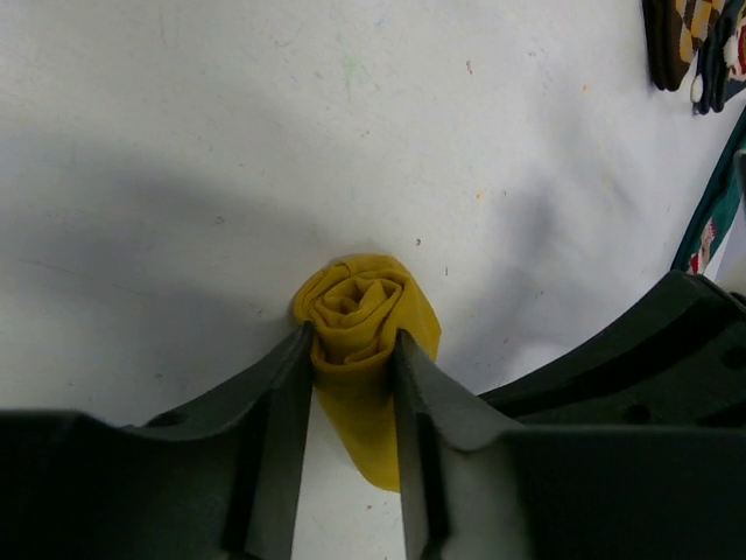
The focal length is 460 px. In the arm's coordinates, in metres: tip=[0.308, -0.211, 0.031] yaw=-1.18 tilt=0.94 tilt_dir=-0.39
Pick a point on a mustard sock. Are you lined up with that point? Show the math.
Mustard sock: pixel (364, 298)
Where the gripper would land if lowered vertically: (353, 337)
Error right in the picture ≈ 0.004 m
Error up in the picture ≈ 0.012 m
Picture right, in the arm's axes = (cos(yaw), sin(yaw)) = (cos(-1.18), sin(-1.18)) = (0.381, -0.925)
Picture up, in the arm's axes = (-sin(yaw), cos(yaw)) = (0.925, 0.381)
Move = error right * picture right + error up * picture up = 0.004 * (0.381, -0.925) + 0.012 * (0.925, 0.381) = (0.013, 0.001) m
Target = tip + move = (0.308, -0.211) + (0.013, 0.001) = (0.321, -0.210) m
Length of the move = sqrt(0.013^2 + 0.001^2) = 0.013 m
Lined up (within 0.02 m)? 0.013 < 0.02, so yes
